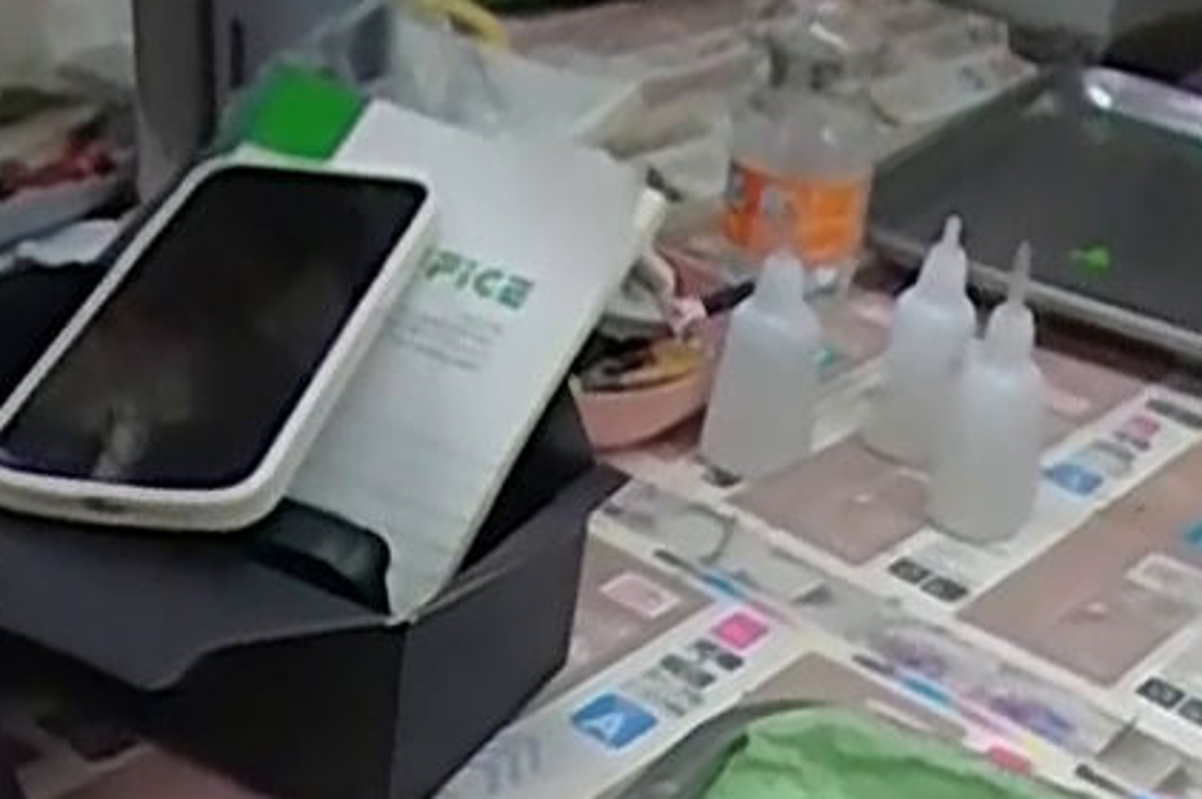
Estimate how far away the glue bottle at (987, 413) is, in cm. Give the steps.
Edges: (1025, 241), (975, 544)
Real size ≈ 10.5 cm
Size in the image = sqrt((1025 - 975)^2 + (544 - 241)^2) = 307 px
Focal length ≈ 1880 px
Depth = focal length * real size / size in the image = 1880 * 10.5 / 307 = 64.3 cm
